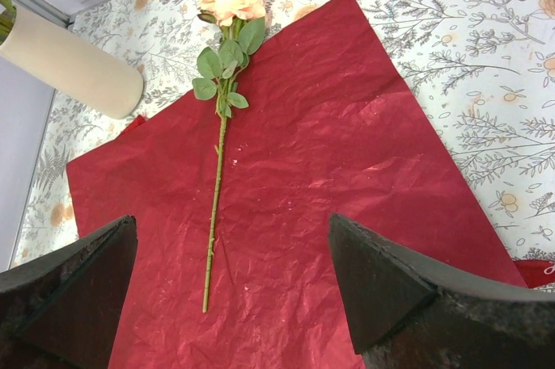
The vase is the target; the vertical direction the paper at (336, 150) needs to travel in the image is up.
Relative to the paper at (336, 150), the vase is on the left in the image.
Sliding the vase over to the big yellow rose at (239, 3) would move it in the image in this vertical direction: up.
